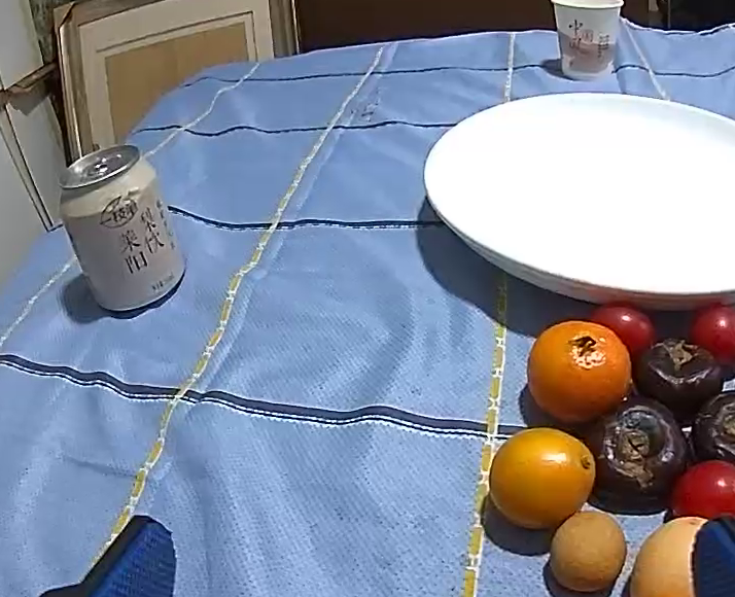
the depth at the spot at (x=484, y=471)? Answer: Relative to the camera, the spot at (x=484, y=471) sits at a depth of 24.9cm.
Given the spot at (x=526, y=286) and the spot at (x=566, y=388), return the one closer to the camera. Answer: Comparing the spot at (x=526, y=286) and the spot at (x=566, y=388), the smaller distance from the camera belongs to the spot at (x=566, y=388).
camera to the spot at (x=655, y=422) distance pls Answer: In camera coordinates, the spot at (x=655, y=422) has a depth of 22.8cm.
